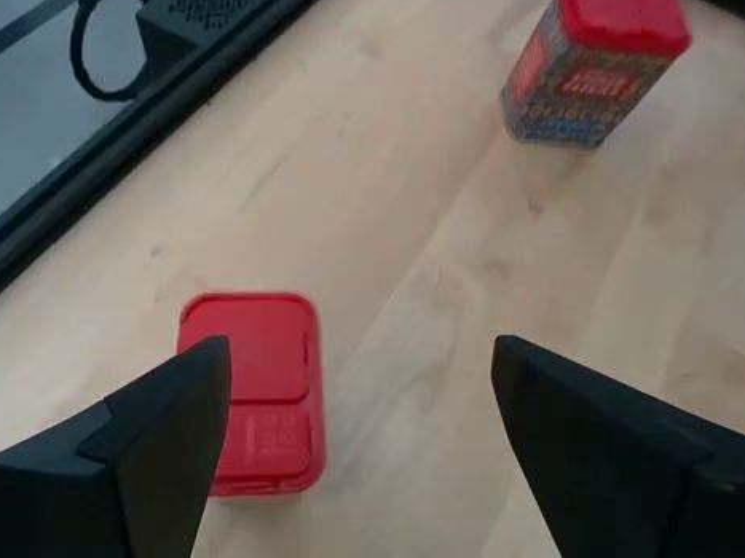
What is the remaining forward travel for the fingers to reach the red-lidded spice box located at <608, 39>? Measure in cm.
Something like 19 centimeters.
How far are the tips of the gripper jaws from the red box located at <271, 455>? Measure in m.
I'd put it at 0.06 meters.
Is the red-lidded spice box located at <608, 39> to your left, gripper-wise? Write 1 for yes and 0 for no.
0
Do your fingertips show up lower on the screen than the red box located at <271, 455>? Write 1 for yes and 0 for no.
0.
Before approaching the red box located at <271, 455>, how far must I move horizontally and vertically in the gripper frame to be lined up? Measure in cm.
Move the gripper 2 centimeters left and 5 centimeters down.
